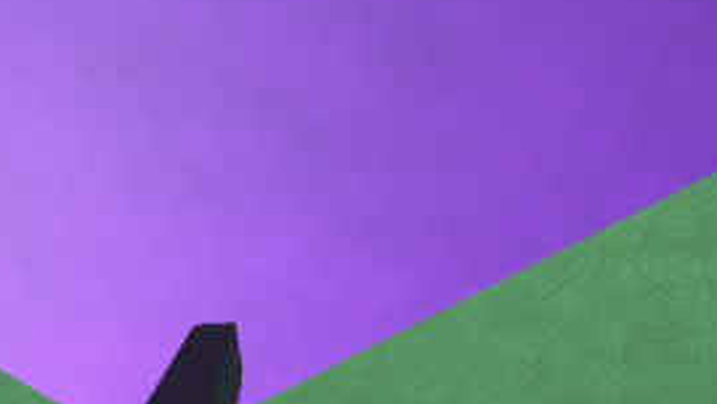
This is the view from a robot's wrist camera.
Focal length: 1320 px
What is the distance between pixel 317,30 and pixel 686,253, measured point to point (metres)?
1.365

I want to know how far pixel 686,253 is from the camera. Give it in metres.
1.743

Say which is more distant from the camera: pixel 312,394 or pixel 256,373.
pixel 312,394

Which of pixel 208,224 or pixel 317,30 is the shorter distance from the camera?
pixel 317,30

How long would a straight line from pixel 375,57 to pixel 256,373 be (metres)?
0.198

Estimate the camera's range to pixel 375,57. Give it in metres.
0.468

